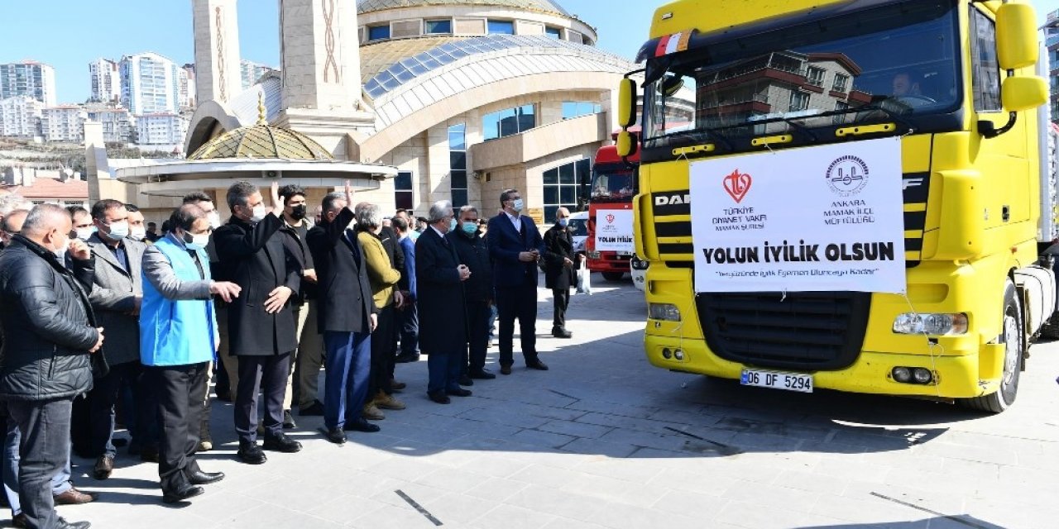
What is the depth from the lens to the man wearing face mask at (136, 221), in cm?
699.6
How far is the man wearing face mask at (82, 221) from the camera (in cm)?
551.2
